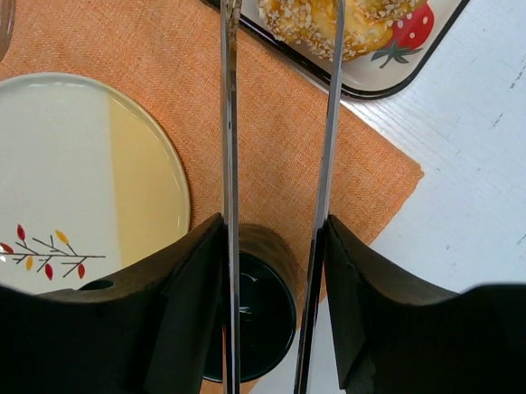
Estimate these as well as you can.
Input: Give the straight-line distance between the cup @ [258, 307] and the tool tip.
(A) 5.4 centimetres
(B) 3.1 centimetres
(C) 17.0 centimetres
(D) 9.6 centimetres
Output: (D)
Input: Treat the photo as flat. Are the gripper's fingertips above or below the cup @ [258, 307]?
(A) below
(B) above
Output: (B)
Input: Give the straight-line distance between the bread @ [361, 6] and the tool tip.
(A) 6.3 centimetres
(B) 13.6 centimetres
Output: (B)
